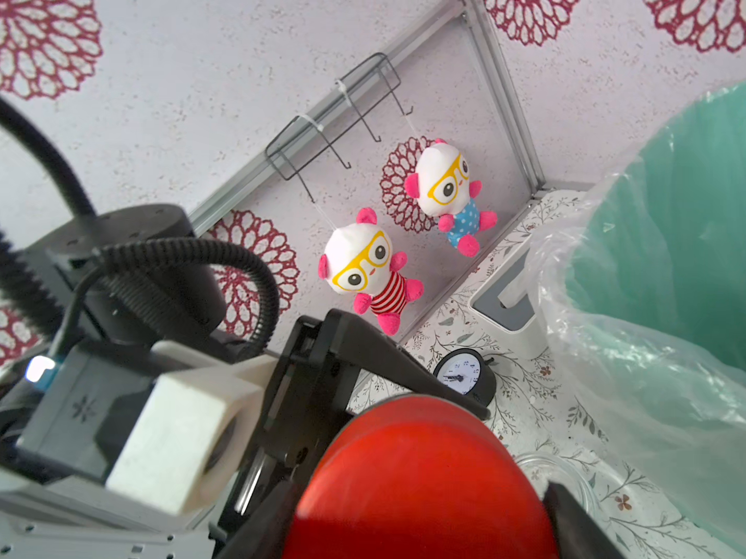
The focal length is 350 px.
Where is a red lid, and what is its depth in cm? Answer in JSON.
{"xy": [421, 539], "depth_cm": 7.5}
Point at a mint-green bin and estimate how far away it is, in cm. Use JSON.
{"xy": [730, 292], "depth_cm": 29.0}
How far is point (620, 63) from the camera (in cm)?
51.6
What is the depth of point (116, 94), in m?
0.451
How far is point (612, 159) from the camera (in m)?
0.641
